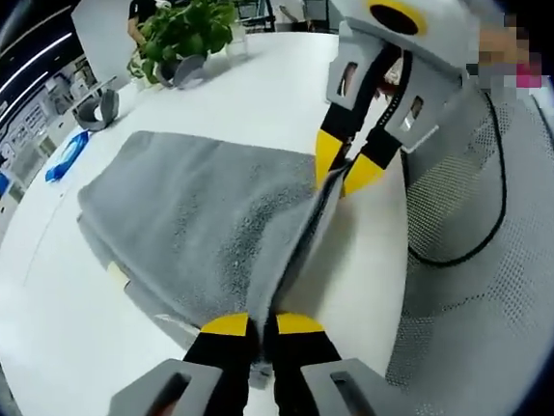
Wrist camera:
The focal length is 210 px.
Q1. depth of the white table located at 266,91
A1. 35.6 centimeters

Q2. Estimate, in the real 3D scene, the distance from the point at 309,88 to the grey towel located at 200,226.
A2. 34.3 centimeters

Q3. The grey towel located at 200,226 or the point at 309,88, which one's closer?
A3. The grey towel located at 200,226

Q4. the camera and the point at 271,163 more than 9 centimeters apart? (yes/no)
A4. Yes

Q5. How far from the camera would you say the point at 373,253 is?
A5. 16.1 centimeters

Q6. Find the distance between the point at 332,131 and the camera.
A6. 13.9 centimeters

